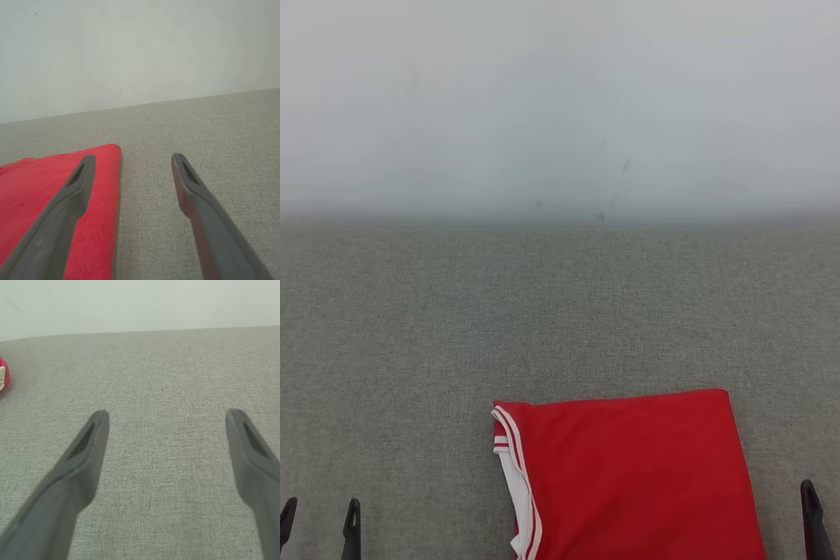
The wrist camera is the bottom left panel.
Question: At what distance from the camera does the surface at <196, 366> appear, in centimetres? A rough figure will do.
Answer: About 33 centimetres.

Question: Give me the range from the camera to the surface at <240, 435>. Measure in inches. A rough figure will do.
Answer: Approximately 4 inches.

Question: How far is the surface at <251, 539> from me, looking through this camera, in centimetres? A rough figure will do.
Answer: It's 18 centimetres away.

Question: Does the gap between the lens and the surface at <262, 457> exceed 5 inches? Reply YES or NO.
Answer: NO

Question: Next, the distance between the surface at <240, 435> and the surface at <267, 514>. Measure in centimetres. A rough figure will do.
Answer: The distance is about 3 centimetres.

